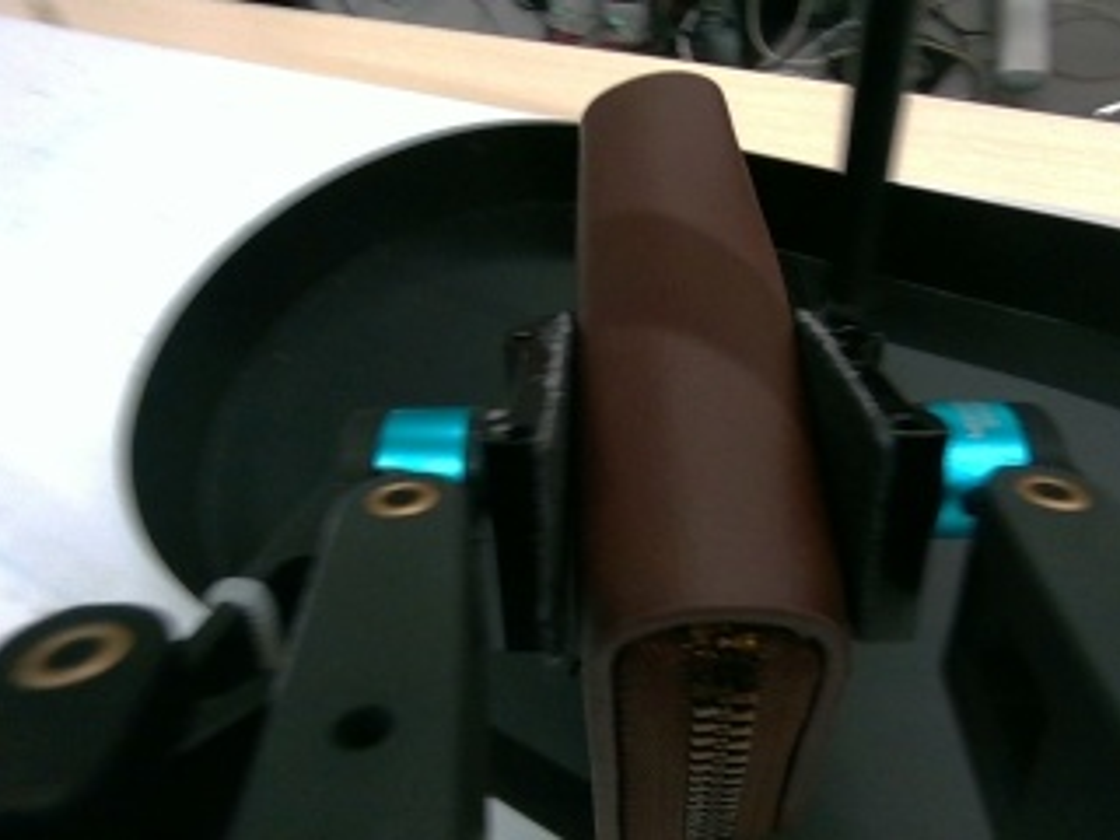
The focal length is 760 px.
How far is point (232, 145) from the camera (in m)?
0.29
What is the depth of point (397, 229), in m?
0.23
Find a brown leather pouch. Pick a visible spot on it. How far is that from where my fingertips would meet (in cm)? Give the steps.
Where the fingertips would meet: pixel (682, 463), depth ≈ 11.2 cm
Brown leather pouch: pixel (712, 642), depth ≈ 8.2 cm
Forward = object depth - fingertip depth = 8.2 - 11.2 = -3.0 cm
Right of the fingertips ≈ 0.1 cm
Down from the fingertips ≈ 1.8 cm
Distance = sqrt(forward^2 + right^2 + down^2) = sqrt((-3.0)^2 + 0.1^2 + 1.8^2) = 3.5 cm
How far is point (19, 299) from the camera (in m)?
0.26
